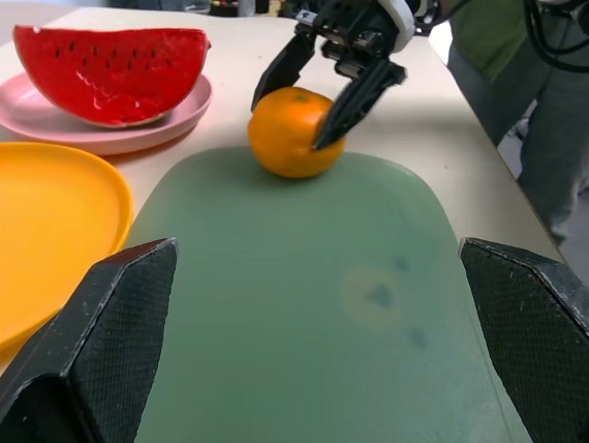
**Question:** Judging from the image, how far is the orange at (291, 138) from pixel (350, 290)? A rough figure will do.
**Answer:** 4 in

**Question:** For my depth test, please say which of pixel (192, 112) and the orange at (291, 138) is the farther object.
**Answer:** Pixel (192, 112)

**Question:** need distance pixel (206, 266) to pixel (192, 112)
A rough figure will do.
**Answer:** 8 in

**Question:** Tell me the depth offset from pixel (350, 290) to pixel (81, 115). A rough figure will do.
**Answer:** 4 in

